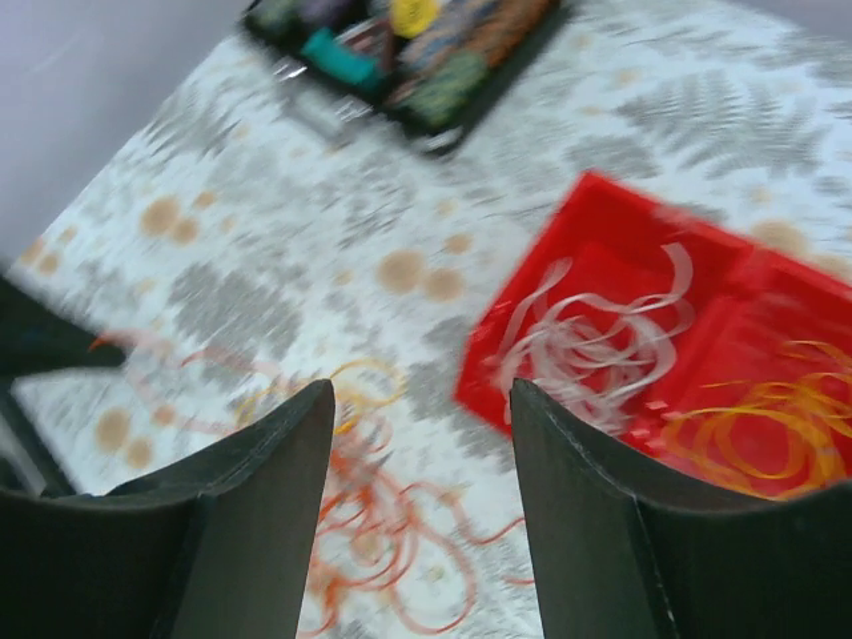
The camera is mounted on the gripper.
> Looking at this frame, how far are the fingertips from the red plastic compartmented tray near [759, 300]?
25.5 cm.
